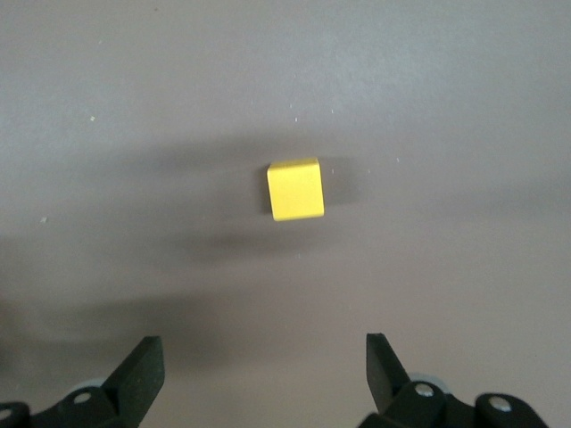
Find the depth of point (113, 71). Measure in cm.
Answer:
35.0 cm
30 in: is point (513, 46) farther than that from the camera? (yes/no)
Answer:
no
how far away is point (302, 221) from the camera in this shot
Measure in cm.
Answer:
38.7 cm
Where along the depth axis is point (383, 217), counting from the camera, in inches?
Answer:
15.0 in
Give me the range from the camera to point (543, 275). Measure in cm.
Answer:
39.3 cm
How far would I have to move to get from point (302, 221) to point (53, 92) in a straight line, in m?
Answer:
0.298 m
